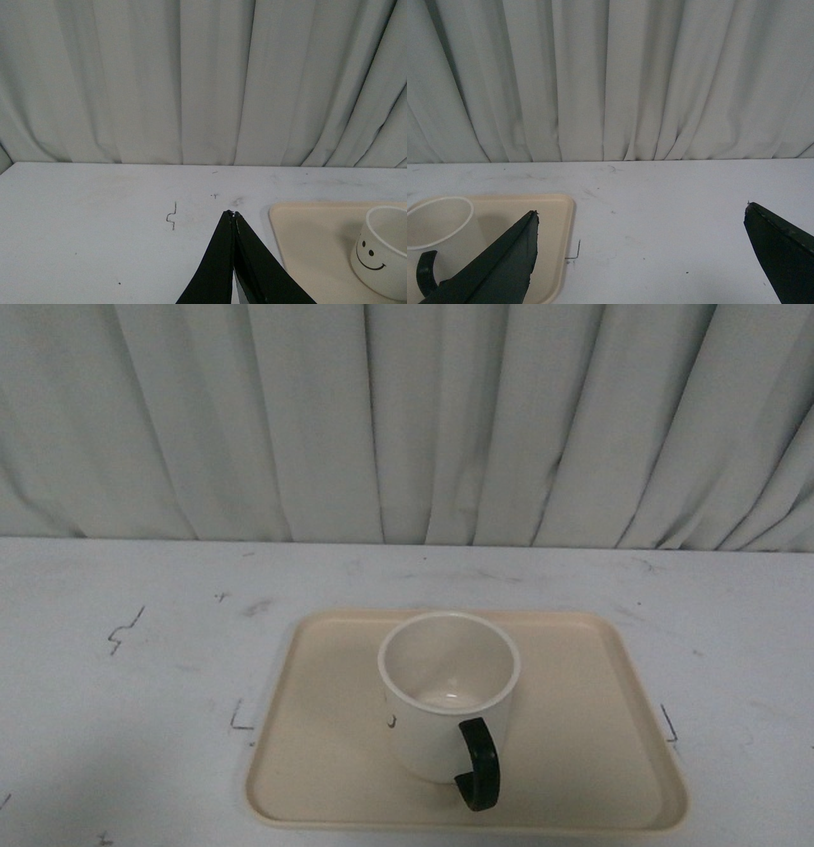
> How far does the mug at (380, 252) sit from the spot at (395, 210)? Measure in cm. Return JSON.
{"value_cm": 8.2}
> How far do you reckon the spot at (188, 159) is from the plate at (305, 241)? Measure in cm. Return JSON.
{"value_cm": 29.8}
> How far into the scene is the mug at (380, 252), counting from the camera? Measure in cm. Return JSON.
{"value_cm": 31.0}
> distance the spot at (346, 236) and the spot at (120, 216)
Measure in cm. Return JSON.
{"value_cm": 39.3}
> What's the distance between the spot at (369, 63) and the spot at (91, 226)? Measure in cm. Return JSON.
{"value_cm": 58.0}
> The plate at (305, 241) and the spot at (406, 105): which of them is farther from the lens? Return JSON.
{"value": "spot at (406, 105)"}
> the spot at (91, 226) vs the spot at (188, 159), which is further away
Return JSON.
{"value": "spot at (188, 159)"}
> For this image, determine the depth of the spot at (369, 63). Measure in cm. Return JSON.
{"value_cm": 46.5}
